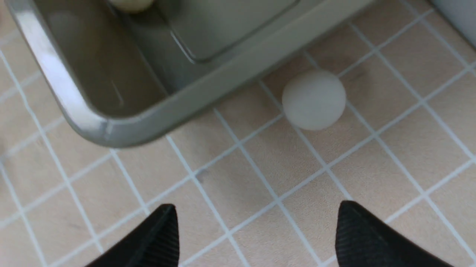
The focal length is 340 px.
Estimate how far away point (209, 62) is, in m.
0.251
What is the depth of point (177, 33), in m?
0.259
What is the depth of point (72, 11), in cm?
20.4
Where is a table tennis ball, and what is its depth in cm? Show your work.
Location: (314, 92)
Edges: (282, 100), (345, 100)
Apparent span = 345 - 282 = 63 px
Real span: about 3.8 cm
Depth = focal length * real span / apparent span = 340 * 3.8 / 63 = 20.5 cm
